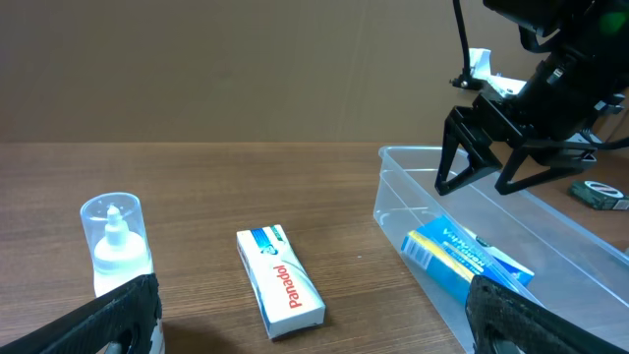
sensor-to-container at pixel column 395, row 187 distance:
37.8 cm.
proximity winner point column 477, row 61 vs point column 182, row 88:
Point column 477, row 61.
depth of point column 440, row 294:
32.5 cm.
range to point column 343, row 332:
28.2 cm.
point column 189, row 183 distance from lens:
46.8 cm.
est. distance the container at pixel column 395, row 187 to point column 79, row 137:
52.3 cm.
